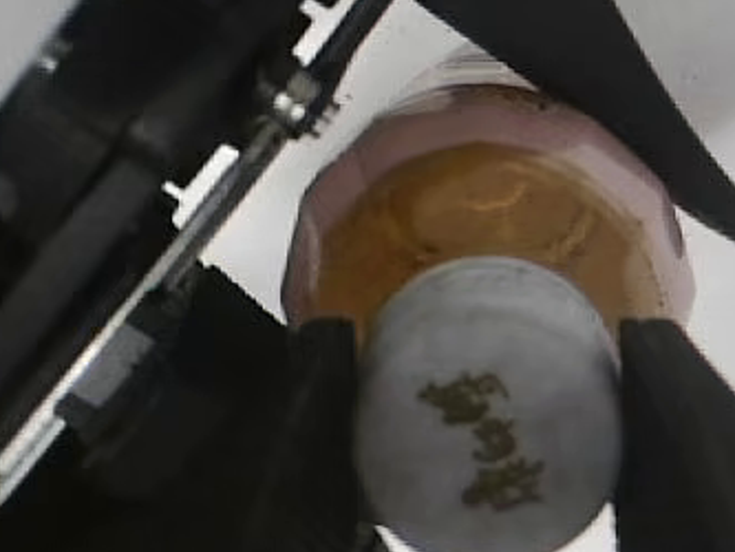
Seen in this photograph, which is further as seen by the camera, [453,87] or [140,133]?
[453,87]

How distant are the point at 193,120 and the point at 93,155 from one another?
0.01m

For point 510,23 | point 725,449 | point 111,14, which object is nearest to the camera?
point 725,449

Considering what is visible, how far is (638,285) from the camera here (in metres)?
0.14

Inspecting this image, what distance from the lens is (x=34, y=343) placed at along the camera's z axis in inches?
6.24

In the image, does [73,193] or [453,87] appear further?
[453,87]

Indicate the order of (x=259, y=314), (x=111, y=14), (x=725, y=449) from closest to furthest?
1. (x=725, y=449)
2. (x=111, y=14)
3. (x=259, y=314)

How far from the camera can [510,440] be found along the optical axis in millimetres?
107

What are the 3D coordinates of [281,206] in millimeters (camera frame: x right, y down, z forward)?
(-26, -21, 330)

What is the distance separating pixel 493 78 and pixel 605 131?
0.068ft

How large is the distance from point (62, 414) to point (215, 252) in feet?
0.56

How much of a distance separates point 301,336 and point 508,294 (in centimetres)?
2.2

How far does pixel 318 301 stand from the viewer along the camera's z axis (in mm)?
149

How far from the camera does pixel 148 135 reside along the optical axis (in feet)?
0.42

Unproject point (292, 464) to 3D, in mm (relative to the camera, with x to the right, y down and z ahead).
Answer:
(-6, 15, 91)

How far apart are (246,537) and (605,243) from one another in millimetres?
75

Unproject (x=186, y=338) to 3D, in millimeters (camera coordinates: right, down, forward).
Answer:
(-26, 9, 166)

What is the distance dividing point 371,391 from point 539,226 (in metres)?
0.04

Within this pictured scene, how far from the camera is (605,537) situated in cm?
34.0

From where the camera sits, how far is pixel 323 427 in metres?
0.10

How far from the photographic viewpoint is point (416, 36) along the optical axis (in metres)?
0.31

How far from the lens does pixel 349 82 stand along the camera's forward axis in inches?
12.40
